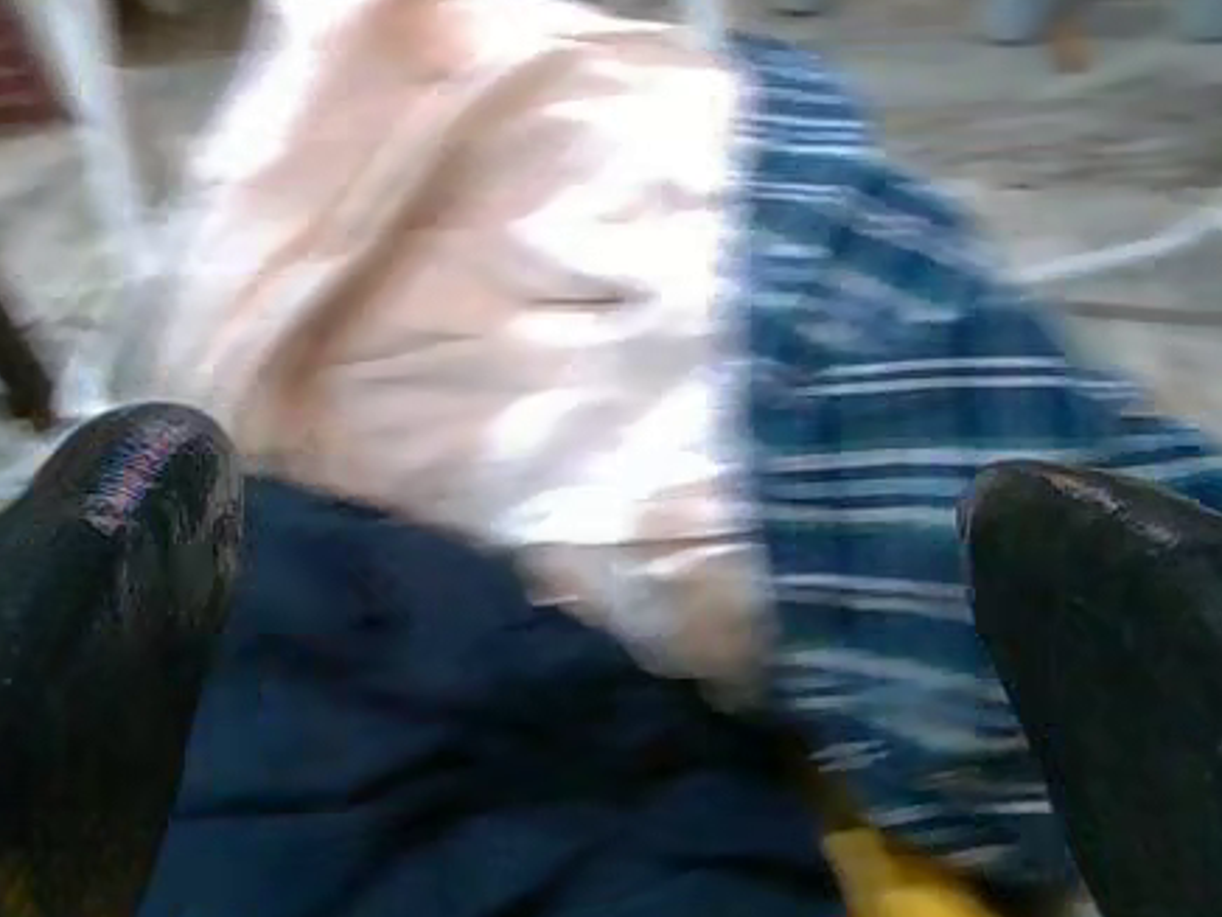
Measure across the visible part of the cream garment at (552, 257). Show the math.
Actual size ~ 13.8 cm
Edge pixels: (424, 520), (665, 29)
Size in the image = sqrt((665 - 424)**2 + (520 - 29)**2) = 547 px
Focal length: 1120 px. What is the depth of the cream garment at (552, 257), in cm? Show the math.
Distance = focal length * actual size / size in the image = 1120 * 13.8 / 547 = 28.3 cm
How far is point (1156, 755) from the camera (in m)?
0.073
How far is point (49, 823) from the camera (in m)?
0.063
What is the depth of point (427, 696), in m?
0.262
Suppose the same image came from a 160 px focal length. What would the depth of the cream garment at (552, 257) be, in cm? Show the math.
Distance = focal length * actual size / size in the image = 160 * 13.8 / 547 = 4.0 cm
